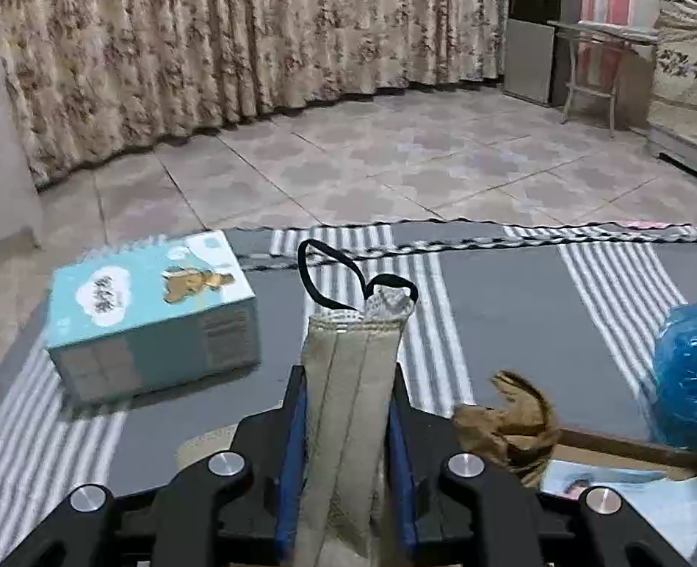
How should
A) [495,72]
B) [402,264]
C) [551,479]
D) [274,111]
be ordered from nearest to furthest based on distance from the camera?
[551,479] → [402,264] → [274,111] → [495,72]

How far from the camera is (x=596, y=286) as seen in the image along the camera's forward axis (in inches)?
10.64

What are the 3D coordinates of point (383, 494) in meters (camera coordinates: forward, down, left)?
(0.088, 0.044, -0.007)

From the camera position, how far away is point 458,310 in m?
0.259

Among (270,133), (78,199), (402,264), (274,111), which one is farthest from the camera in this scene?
(274,111)

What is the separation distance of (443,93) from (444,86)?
0.208m

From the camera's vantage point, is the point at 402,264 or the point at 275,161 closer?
the point at 402,264

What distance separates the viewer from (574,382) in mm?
210

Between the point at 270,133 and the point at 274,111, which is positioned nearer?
the point at 270,133

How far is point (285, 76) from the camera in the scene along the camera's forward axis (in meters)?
2.087

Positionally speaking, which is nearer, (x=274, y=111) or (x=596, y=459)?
(x=596, y=459)

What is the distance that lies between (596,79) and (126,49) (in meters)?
2.427

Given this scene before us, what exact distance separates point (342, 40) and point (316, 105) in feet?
1.273

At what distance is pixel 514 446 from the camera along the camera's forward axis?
0.149m

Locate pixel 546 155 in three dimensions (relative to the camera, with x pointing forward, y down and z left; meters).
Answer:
(1.723, -0.529, -0.830)

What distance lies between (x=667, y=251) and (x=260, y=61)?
2073mm

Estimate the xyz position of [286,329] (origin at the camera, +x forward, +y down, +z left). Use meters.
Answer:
(0.254, 0.026, 0.035)

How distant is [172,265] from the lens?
0.229 meters

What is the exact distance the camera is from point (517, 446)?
148 millimetres

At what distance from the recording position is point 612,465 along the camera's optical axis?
6.53 inches

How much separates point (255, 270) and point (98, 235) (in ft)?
4.152

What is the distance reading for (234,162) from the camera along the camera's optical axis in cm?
172.9

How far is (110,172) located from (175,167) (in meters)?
0.317
